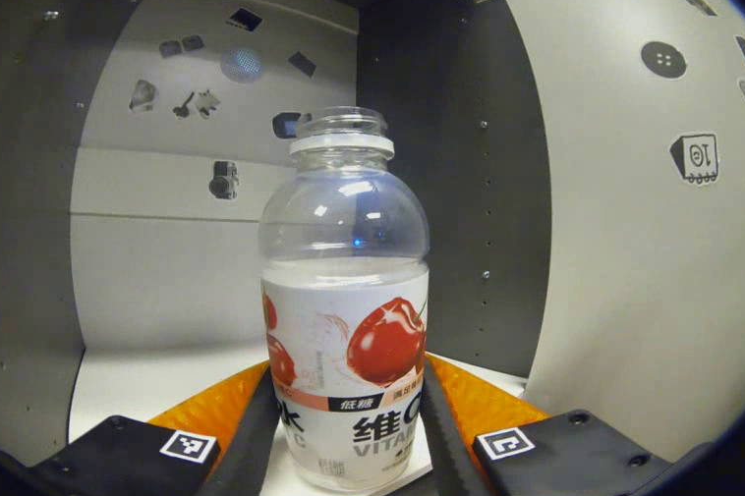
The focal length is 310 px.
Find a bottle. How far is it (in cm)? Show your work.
Position in the image: (345, 236)
Opposite edges: (261, 299), (427, 299)
Size in the image = 427 - 261 = 166 px
True size ≈ 5.6 cm
Distance from the camera = focal length * true size / size in the image = 310 * 5.6 / 166 = 10.5 cm
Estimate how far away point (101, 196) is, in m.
0.260
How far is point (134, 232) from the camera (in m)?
0.280
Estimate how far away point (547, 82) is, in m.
0.209
